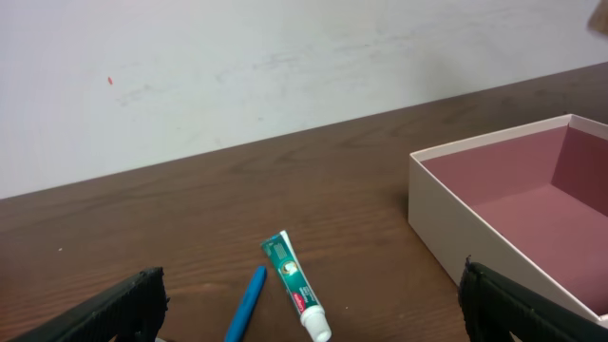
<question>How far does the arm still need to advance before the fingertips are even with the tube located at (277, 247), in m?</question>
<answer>0.192 m.</answer>
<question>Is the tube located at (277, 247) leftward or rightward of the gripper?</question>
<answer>Left.</answer>
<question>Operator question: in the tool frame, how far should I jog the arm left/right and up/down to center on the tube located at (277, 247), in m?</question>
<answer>Left by 0.030 m, down by 0.148 m.</answer>
